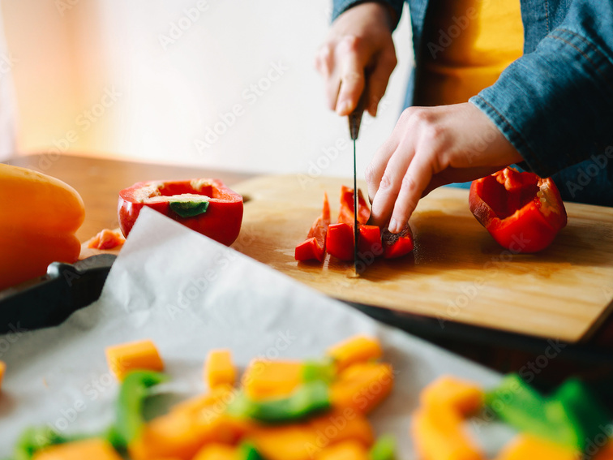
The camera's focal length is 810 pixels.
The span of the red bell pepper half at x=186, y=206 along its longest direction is 8.6 cm.
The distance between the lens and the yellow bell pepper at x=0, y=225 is 49.9 cm.
